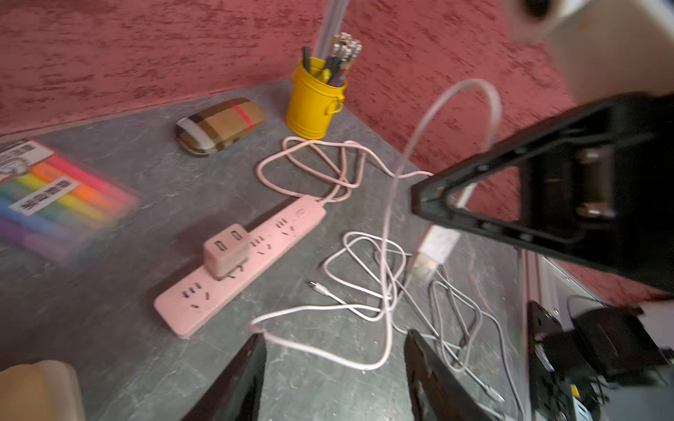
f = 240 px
Prompt: Estimate how far the pink power strip @ <284, 233> sits to the left or right of the gripper tips. No need to be exact. Write numbers in words.
Response: left sixty-seven millimetres

Prompt: Q: lateral offset of the pink adapter @ <225, 251> from the end effector's fingertips. No need to be exact. Write numbers in words.
Response: left one hundred five millimetres

